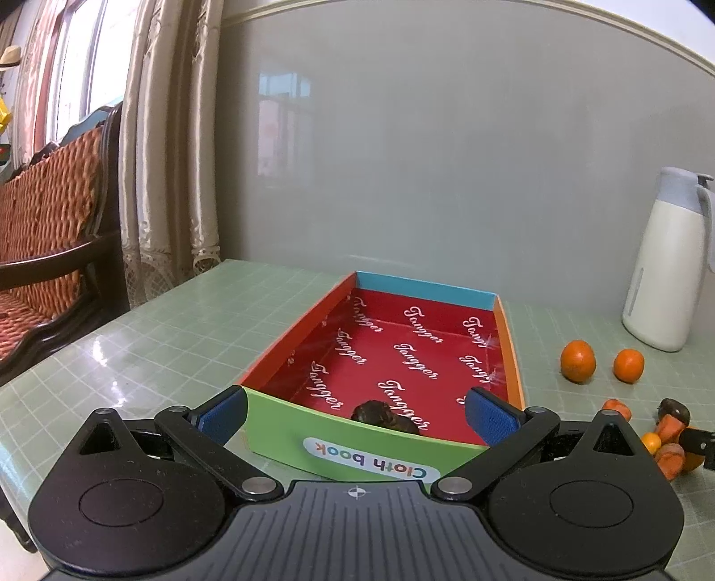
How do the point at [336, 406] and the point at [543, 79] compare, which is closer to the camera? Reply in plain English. Of the point at [336, 406] and the point at [543, 79], the one in front from the camera's view is the point at [336, 406].
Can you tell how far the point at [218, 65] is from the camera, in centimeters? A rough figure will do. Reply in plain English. The z-distance from the camera to the point at [218, 65] is 52 cm.
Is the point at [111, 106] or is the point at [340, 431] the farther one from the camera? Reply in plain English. Of the point at [111, 106] and the point at [340, 431], the more distant from the viewpoint is the point at [111, 106].
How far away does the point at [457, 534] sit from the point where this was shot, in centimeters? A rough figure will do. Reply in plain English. The point at [457, 534] is at a depth of 5 cm.
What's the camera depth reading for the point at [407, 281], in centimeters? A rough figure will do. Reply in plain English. Seen from the camera, the point at [407, 281] lies at a depth of 37 cm.
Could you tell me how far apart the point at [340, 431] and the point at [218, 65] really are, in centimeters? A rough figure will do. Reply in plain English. The distance from the point at [340, 431] to the point at [218, 65] is 73 cm.
